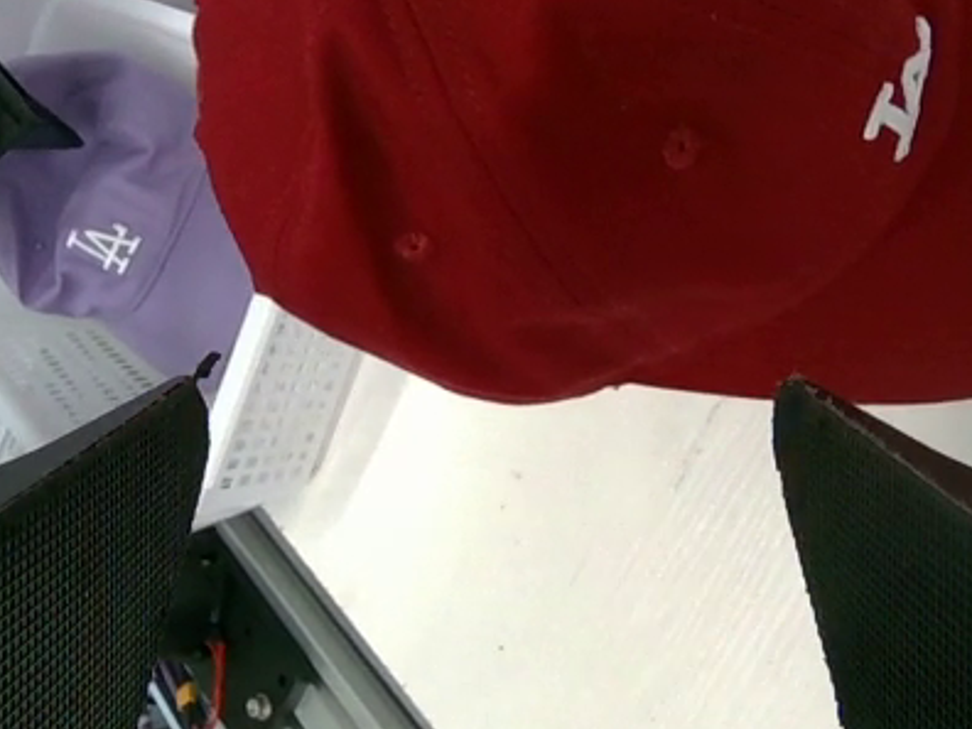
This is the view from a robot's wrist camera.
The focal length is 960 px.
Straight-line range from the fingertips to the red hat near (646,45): 6.6 cm.
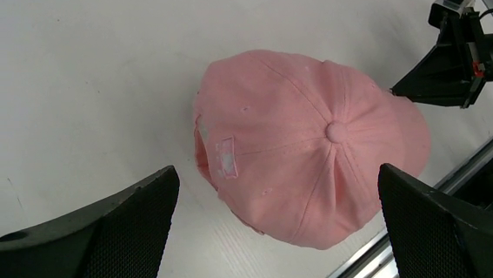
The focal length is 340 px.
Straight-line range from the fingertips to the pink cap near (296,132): 8.0 cm.
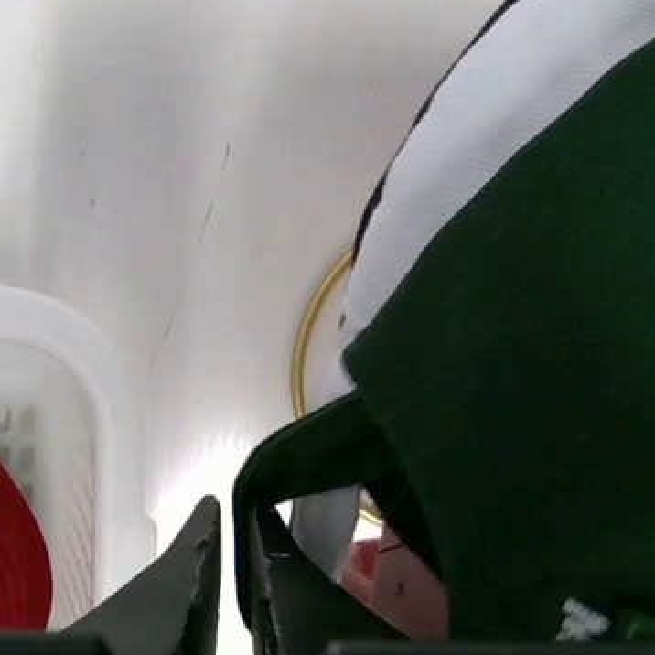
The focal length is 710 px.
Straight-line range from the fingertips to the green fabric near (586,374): 8.3 cm.
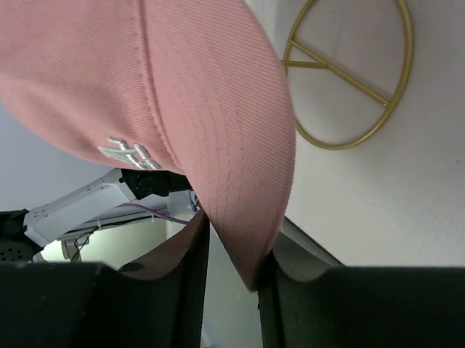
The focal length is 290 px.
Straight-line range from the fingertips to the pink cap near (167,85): 6.9 cm.
